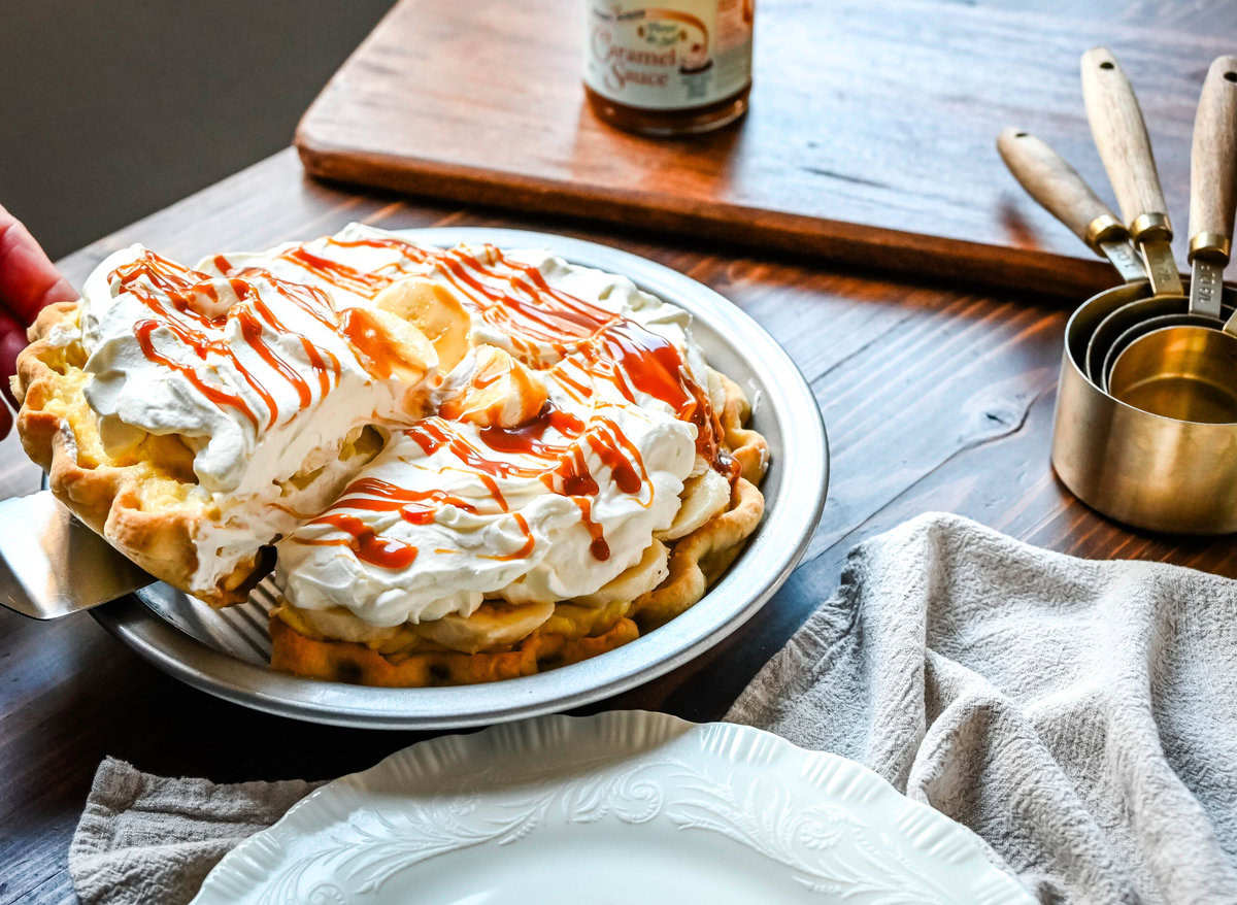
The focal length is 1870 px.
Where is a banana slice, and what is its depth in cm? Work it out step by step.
Pixel: (487, 626)
Edges: (416, 633), (552, 614)
Apparent size = sqrt((552 - 416)^2 + (633 - 614)^2) = 137 px
Physical size ≈ 4.2 cm
Depth = focal length * physical size / apparent size = 1870 * 4.2 / 137 = 57.3 cm
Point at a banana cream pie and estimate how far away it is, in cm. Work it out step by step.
Pixel: (398, 446)
Edges: (14, 384), (757, 508)
Apparent size = sqrt((757 - 14)^2 + (508 - 384)^2) = 753 px
Physical size ≈ 23.8 cm
Depth = focal length * physical size / apparent size = 1870 * 23.8 / 753 = 59.1 cm
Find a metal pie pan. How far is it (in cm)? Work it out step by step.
Pixel: (596, 673)
Edges: (255, 707), (814, 406)
Apparent size = sqrt((814 - 255)^2 + (707 - 406)^2) = 635 px
Physical size ≈ 19.8 cm
Depth = focal length * physical size / apparent size = 1870 * 19.8 / 635 = 58.3 cm
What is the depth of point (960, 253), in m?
0.799
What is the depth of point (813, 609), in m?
0.646
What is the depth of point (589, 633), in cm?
59.2
